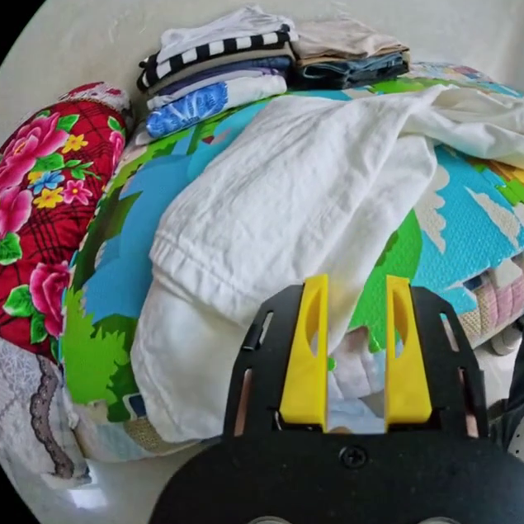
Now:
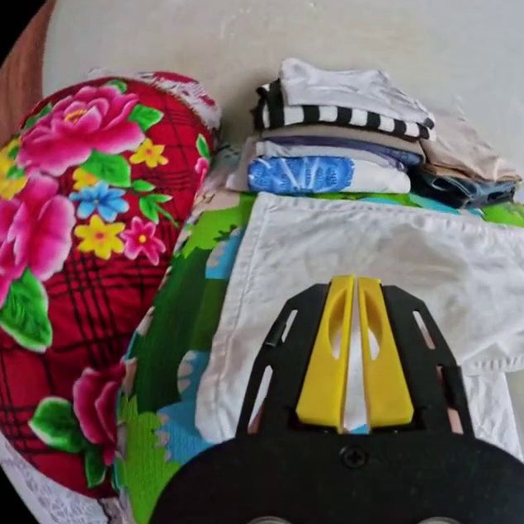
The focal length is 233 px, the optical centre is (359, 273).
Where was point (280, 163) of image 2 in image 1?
[168, 108]
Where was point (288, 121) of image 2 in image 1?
[160, 75]
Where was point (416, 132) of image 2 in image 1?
[275, 39]
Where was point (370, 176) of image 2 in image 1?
[243, 88]
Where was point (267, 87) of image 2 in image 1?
[147, 59]
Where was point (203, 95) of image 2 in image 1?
[109, 89]
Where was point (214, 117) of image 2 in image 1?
[123, 101]
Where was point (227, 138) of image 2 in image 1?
[139, 113]
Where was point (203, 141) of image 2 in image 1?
[113, 120]
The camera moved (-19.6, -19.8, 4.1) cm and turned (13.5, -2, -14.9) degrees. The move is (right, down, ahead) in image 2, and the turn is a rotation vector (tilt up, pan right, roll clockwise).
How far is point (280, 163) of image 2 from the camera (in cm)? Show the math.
Match in image 1: (168, 108)
Lens distortion: too large to triangulate
Estimated depth ≈ 47.1 cm
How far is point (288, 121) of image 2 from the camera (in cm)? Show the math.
Match in image 1: (160, 75)
Lens distortion: too large to triangulate
Estimated depth ≈ 39.5 cm
